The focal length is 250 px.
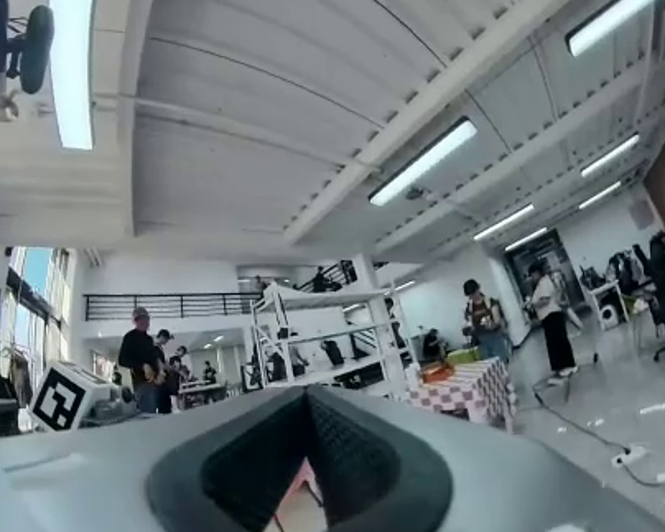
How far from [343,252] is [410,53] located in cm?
288.1

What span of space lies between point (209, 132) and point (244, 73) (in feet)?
1.752

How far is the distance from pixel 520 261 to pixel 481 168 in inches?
126.04

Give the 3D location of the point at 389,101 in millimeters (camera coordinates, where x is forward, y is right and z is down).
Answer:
(1761, 473, -1305)

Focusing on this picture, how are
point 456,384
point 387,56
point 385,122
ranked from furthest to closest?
point 385,122 → point 456,384 → point 387,56

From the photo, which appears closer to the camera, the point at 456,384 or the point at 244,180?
the point at 456,384

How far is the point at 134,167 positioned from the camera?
1583 millimetres

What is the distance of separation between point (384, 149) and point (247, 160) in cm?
117.9

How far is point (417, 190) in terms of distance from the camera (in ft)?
8.030

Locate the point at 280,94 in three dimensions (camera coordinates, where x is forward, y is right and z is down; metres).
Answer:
(1.490, -0.338, -1.185)

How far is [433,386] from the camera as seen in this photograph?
179.5 centimetres

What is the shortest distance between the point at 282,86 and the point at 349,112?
0.593 meters

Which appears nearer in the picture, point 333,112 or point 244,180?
point 333,112

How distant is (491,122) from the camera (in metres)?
2.192

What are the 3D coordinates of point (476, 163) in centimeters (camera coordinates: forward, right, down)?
(286.0, 186.0, -129.1)

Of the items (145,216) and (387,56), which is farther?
(145,216)

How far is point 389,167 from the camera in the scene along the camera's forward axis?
257.6 centimetres

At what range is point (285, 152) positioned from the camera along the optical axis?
2.008m

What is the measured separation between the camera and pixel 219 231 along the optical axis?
2.760 m

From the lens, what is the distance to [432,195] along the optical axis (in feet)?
9.290

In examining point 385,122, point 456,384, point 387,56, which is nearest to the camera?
point 387,56

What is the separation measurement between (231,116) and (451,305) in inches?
198.25

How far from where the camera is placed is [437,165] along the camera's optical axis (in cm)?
273.6
